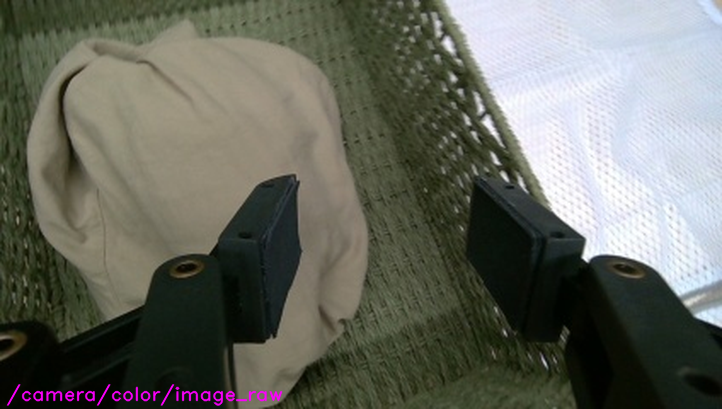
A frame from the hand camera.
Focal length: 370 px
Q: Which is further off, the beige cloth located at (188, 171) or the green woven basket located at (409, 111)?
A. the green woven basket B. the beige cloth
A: A. the green woven basket
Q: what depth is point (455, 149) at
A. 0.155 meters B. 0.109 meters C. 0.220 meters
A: C. 0.220 meters
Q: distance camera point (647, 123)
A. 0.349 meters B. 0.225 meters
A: A. 0.349 meters
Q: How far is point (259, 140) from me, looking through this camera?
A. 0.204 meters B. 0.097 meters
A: A. 0.204 meters
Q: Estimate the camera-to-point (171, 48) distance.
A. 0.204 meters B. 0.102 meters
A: A. 0.204 meters
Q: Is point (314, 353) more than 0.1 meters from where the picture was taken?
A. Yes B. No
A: A. Yes
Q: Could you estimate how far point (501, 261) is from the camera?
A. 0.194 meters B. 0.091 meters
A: B. 0.091 meters
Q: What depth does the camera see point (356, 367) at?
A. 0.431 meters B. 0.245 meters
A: B. 0.245 meters
